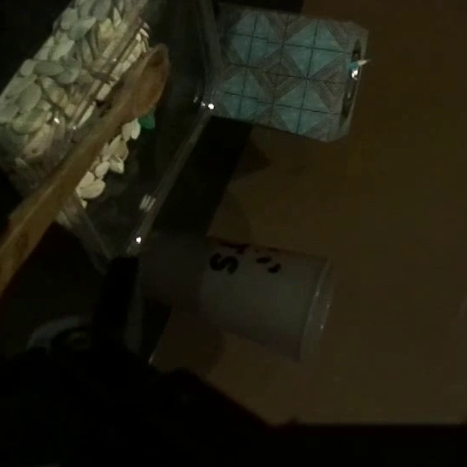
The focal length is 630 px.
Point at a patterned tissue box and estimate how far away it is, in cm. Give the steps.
Location: (295, 54)
Endpoints: (278, 128), (295, 15)
Size in pixels = √((295 - 278)² + (128 - 15)²) = 114 px
True size ≈ 10.1 cm
Depth = focal length · true size / size in pixels = 630 · 10.1 / 114 = 55.8 cm
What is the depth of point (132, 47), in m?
0.40
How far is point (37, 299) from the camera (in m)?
0.44
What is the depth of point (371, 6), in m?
0.79
